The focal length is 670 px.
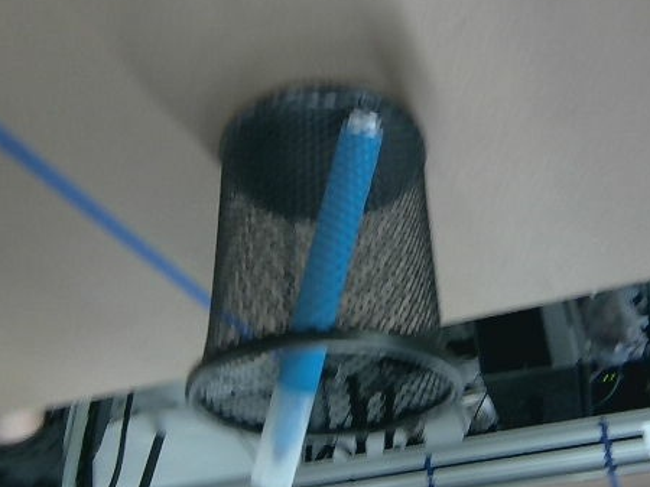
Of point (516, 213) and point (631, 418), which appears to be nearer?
point (516, 213)

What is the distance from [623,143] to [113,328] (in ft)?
0.974

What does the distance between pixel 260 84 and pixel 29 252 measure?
0.163 meters

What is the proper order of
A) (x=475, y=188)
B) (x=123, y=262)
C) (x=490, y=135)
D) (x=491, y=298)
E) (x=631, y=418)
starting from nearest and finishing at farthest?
(x=490, y=135) < (x=475, y=188) < (x=123, y=262) < (x=491, y=298) < (x=631, y=418)

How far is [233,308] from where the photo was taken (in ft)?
0.718

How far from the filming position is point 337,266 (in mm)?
204

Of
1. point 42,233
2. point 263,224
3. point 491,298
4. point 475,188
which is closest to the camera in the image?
point 263,224

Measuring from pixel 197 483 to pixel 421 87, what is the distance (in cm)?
96.5

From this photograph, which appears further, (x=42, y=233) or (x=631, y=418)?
(x=631, y=418)

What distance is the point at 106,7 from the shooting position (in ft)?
0.677

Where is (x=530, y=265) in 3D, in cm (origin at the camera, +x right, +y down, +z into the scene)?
(10.9, 1.2, 35.0)

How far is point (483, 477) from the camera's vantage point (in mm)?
912

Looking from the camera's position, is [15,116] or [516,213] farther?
[516,213]

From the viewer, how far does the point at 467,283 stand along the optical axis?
36.6 centimetres

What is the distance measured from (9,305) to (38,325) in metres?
0.027

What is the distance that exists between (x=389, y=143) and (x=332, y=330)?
76 millimetres

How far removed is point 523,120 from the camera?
25.2 cm

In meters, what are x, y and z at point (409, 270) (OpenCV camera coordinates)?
(0.028, 0.009, 0.217)

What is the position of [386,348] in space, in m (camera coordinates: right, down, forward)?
(0.018, 0.030, 0.193)

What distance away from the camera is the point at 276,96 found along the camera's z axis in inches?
9.28

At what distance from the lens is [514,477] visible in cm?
89.9

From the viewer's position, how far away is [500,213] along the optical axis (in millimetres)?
307

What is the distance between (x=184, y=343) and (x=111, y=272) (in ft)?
0.306
